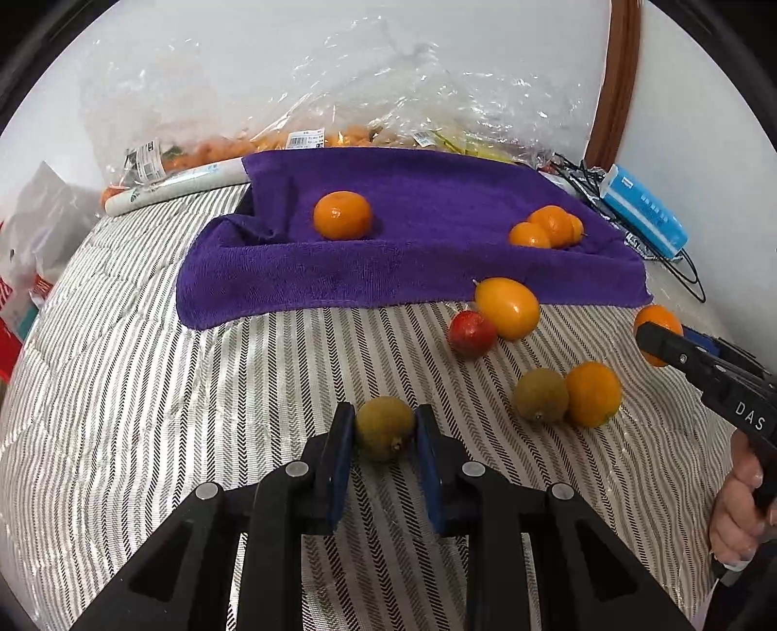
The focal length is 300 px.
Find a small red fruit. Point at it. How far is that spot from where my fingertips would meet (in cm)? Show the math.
Where the fingertips would meet: pixel (383, 414), depth ≈ 13.1 cm
Small red fruit: pixel (471, 332), depth ≈ 14.2 cm
Forward = object depth - fingertip depth = 14.2 - 13.1 = 1.1 cm
Right of the fingertips ≈ 4.4 cm
Down from the fingertips ≈ -3.7 cm
Distance = √(forward² + right² + down²) = √(1.1² + 4.4² + (-3.7)²) = 5.9 cm
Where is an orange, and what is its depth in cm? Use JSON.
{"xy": [594, 394], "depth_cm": 11.6}
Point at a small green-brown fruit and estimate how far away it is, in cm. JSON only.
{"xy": [385, 427], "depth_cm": 10.7}
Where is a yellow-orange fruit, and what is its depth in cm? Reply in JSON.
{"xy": [506, 307], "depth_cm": 15.0}
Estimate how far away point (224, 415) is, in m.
0.121
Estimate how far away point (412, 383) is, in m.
0.142
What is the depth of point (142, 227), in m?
0.231
